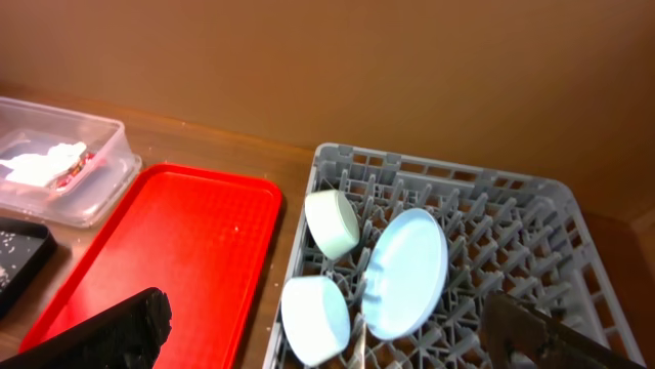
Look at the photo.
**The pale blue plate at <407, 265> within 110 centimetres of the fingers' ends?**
yes

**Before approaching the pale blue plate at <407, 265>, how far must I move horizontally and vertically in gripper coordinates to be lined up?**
right by 12.3 centimetres, then down by 24.7 centimetres

